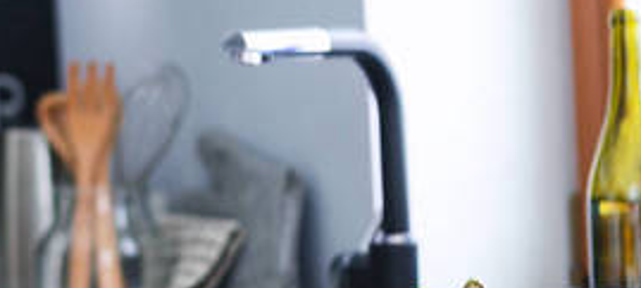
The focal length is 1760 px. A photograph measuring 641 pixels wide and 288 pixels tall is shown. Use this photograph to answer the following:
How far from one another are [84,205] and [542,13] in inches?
24.4

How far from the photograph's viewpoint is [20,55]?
2.63m

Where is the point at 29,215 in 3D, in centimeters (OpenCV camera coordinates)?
(-39, 10, 232)

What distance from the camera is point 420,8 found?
196cm

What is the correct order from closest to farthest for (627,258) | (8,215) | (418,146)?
(627,258) < (418,146) < (8,215)

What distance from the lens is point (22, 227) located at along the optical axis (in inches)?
91.2

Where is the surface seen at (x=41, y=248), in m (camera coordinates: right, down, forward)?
(-0.36, 0.14, 2.24)

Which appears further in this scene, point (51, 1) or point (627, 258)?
point (51, 1)

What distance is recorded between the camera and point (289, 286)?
203 centimetres

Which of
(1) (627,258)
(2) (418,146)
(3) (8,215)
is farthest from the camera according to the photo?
(3) (8,215)

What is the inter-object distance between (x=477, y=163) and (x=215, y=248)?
332 mm

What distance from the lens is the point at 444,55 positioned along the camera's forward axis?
1983mm

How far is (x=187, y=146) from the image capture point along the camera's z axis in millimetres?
2332

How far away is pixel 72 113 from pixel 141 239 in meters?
0.20

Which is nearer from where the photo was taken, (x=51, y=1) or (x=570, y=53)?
(x=570, y=53)

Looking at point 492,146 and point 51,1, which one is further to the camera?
point 51,1

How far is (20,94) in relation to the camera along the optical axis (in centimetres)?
262

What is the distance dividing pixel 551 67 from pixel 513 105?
0.07m

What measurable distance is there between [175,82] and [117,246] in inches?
10.5

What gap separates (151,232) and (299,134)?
0.86 ft

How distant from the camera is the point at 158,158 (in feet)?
7.49

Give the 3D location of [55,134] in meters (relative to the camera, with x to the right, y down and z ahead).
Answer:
(-0.34, -0.01, 2.27)

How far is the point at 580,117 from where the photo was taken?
2.04m
